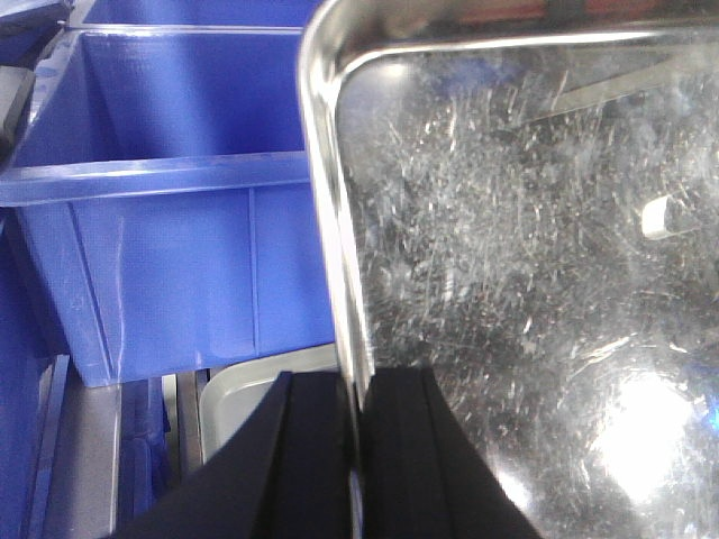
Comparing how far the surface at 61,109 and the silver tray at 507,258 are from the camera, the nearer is the silver tray at 507,258.
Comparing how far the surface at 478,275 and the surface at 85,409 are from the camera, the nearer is the surface at 478,275.
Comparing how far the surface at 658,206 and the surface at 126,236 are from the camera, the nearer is the surface at 658,206.
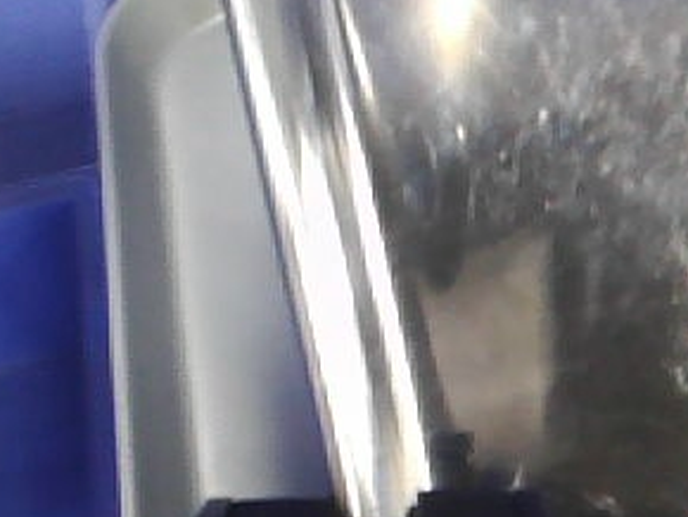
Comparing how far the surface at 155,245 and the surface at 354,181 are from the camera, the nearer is the surface at 354,181.
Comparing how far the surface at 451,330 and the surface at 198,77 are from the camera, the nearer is the surface at 451,330.
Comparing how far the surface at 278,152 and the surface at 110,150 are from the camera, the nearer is the surface at 278,152.
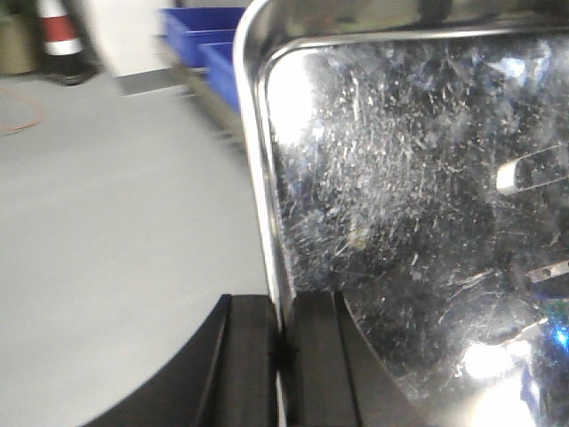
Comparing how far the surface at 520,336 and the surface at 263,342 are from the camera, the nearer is the surface at 263,342.
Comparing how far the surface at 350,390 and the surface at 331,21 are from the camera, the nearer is the surface at 350,390.
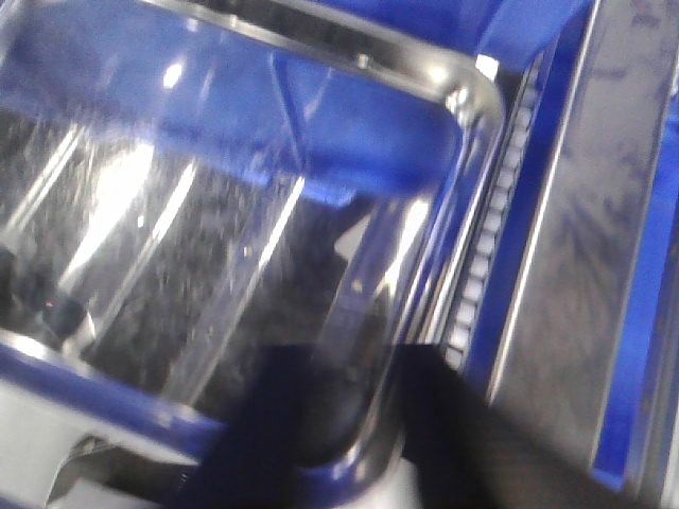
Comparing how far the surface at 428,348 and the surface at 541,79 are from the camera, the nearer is the surface at 428,348.
